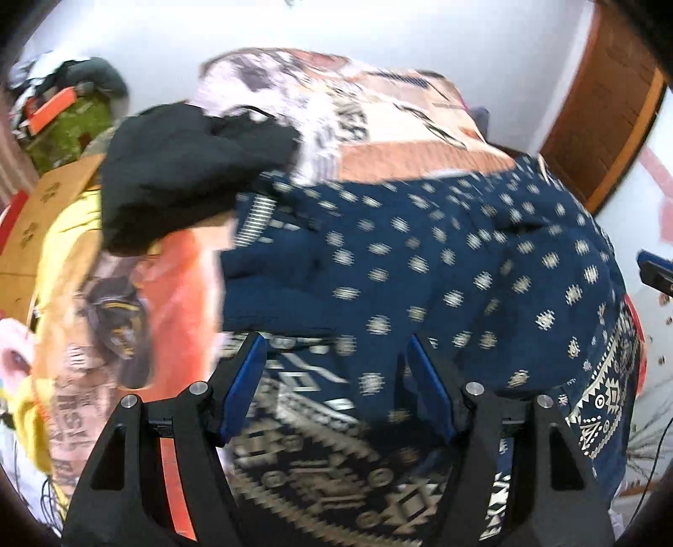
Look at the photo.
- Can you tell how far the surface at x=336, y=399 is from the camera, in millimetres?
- 147 millimetres, roughly.
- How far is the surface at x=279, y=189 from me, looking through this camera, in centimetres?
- Roughly 23.0 centimetres from the viewpoint.
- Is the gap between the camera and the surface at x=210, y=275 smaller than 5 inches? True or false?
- False.
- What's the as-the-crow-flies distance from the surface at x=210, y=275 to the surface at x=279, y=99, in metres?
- About 0.373 metres, straight-line.
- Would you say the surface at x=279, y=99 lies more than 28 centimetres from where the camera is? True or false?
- True.
